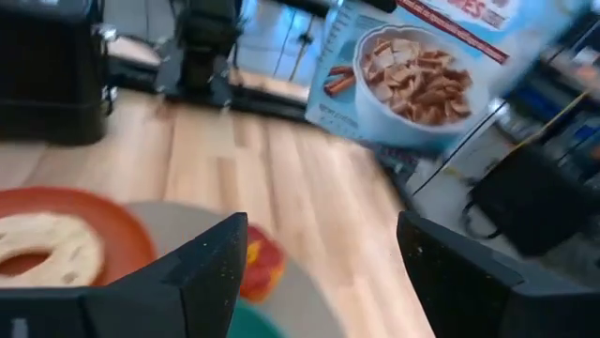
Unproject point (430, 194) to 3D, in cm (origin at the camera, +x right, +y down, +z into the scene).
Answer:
(97.9, 18.0, 224.2)

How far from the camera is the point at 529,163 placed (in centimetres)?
201.7

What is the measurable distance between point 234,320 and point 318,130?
44.7 cm

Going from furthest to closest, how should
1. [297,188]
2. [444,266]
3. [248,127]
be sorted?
[248,127] → [297,188] → [444,266]

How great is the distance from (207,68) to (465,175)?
2.730m

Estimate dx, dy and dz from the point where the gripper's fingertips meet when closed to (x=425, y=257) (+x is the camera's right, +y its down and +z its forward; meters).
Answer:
(0.026, 0.007, -0.022)

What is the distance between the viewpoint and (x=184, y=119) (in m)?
0.489

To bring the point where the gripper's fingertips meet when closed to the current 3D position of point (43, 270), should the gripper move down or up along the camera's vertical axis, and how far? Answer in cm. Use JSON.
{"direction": "down", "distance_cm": 6.1}

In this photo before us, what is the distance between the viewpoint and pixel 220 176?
427mm

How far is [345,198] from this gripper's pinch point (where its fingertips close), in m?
0.393

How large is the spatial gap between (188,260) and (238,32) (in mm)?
468

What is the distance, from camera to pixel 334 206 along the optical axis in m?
0.472

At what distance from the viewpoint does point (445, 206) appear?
2181 mm

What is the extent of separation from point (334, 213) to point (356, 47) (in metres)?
0.235

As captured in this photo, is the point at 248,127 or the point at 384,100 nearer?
the point at 384,100

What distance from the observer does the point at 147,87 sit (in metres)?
0.499

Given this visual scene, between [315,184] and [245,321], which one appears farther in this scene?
[315,184]

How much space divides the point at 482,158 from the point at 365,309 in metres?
3.301

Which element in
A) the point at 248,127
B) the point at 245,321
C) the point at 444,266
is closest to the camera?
the point at 444,266

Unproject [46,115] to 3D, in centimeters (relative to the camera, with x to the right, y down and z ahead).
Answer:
(-28.1, -6.2, 33.3)

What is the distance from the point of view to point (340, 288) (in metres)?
0.365

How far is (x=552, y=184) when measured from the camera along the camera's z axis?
6.260 ft

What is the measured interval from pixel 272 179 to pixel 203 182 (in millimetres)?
104

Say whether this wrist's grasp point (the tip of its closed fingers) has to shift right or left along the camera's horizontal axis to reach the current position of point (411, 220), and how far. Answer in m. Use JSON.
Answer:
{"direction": "right", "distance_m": 0.025}

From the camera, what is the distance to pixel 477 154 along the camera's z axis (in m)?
3.136

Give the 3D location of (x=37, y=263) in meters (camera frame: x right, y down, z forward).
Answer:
(-0.220, 0.078, 0.252)

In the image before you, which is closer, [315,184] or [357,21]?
[357,21]
